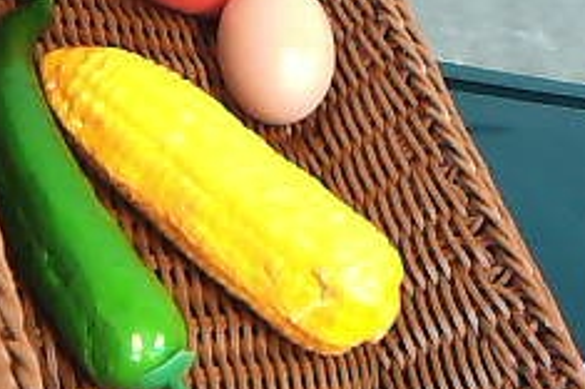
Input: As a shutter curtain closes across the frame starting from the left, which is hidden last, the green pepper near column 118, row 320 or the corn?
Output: The corn.
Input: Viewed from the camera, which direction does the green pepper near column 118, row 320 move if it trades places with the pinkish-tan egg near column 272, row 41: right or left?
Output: Right.
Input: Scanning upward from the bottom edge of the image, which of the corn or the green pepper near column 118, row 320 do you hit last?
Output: The corn.
